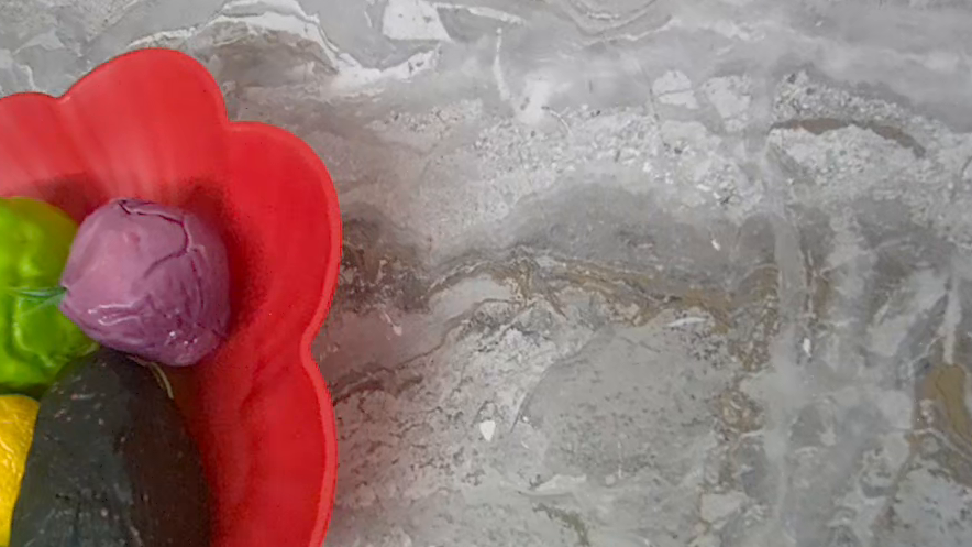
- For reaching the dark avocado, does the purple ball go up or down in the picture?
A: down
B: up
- A: down
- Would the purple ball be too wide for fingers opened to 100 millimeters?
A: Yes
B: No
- B: No
